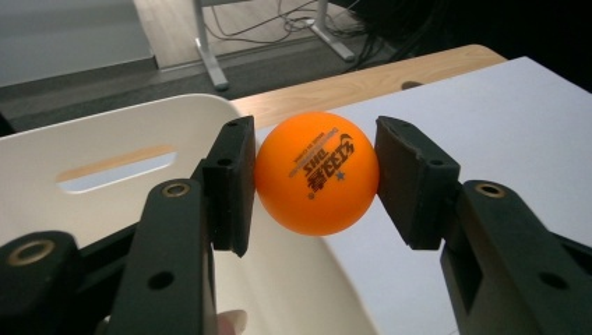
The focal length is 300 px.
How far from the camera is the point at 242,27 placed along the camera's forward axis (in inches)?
81.46

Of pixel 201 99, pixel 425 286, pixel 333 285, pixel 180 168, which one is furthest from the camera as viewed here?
pixel 425 286

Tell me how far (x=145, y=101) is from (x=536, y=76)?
1516 mm

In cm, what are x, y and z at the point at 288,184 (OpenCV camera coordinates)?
(-0.2, 0.6, 10.1)

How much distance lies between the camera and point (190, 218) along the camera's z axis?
2.61 inches

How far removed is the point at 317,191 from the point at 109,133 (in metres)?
0.174

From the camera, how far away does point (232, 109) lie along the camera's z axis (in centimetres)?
20.5

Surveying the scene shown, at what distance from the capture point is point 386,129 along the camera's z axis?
0.106m

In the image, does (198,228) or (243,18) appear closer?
(198,228)

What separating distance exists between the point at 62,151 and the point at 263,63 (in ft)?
5.573

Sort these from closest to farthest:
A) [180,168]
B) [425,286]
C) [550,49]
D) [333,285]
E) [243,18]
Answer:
[333,285] → [180,168] → [425,286] → [550,49] → [243,18]

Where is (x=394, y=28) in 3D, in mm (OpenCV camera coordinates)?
(609, -844, 1831)

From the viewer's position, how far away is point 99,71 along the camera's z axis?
5.133ft

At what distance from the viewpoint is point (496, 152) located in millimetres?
407

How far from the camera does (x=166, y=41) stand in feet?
6.177

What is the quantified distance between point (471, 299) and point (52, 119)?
174.5cm

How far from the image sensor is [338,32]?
2096mm

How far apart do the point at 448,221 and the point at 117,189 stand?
23.9 cm

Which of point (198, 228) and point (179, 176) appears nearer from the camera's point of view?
point (198, 228)

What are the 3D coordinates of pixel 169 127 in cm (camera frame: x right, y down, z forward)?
(-9.3, -2.9, 22.4)

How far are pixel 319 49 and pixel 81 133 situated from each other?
1915mm

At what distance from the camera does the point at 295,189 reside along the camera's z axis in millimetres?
101

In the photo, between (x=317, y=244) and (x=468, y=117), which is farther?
(x=468, y=117)
